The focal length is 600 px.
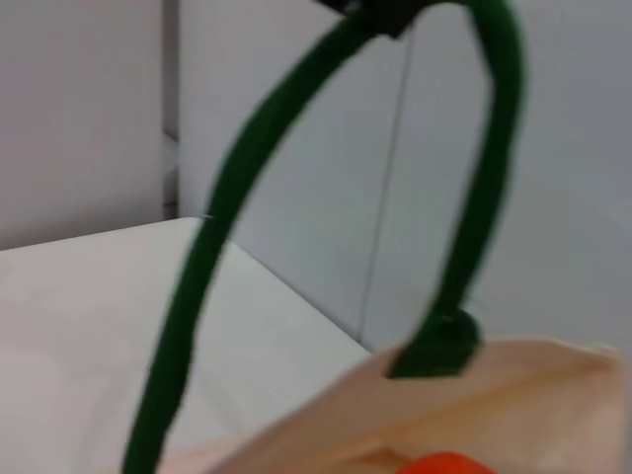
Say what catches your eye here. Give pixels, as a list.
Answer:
- orange [443, 464]

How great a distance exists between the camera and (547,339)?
1.554ft

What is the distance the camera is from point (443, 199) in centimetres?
52.5

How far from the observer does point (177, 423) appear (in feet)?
1.662

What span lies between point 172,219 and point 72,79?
0.880 ft

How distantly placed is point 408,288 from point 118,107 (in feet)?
1.555

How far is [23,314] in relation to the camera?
61.4 cm

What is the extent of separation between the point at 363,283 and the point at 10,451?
348 mm

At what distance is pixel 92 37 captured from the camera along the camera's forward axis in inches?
29.09

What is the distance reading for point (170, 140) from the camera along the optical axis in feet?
2.904

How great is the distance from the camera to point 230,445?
48.2 cm

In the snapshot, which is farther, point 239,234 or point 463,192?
point 239,234

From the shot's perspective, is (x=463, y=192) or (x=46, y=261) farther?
(x=46, y=261)

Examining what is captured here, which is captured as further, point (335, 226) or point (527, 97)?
point (335, 226)

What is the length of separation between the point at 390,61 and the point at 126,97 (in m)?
0.417

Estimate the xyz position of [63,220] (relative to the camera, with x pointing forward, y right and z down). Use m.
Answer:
(0.805, -0.346, -0.024)

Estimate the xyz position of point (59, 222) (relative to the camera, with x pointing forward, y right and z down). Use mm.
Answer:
(803, -350, -21)

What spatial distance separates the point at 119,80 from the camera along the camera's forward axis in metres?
0.788
